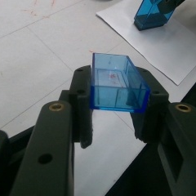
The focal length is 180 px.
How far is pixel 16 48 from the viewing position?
203 millimetres

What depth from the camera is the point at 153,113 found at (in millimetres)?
89

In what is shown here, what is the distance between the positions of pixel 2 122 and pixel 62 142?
129mm

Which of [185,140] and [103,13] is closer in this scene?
[185,140]

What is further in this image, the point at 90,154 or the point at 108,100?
the point at 90,154

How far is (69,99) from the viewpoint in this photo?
86mm

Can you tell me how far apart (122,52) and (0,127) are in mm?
167

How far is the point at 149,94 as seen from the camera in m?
0.09

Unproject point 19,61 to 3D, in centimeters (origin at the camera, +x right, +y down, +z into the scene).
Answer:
(-8.6, -4.0, 19.6)

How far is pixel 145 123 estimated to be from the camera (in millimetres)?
91

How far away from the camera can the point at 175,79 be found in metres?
0.23

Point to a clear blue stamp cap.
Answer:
(117,83)

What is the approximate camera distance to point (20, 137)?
0.250 feet

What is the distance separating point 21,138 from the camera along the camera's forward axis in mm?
76

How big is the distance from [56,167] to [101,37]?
213 mm

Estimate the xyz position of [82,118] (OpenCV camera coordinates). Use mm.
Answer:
(-7, 10, 86)

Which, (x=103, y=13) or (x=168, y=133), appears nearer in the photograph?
(x=168, y=133)

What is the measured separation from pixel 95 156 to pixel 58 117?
4.21 inches
